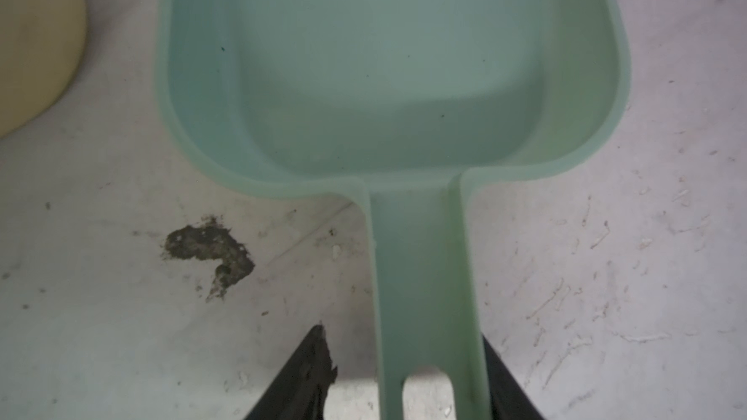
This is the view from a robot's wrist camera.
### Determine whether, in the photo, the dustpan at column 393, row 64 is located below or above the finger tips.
above

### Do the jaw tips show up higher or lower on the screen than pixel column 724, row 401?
higher

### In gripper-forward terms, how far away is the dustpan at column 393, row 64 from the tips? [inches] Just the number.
2.3

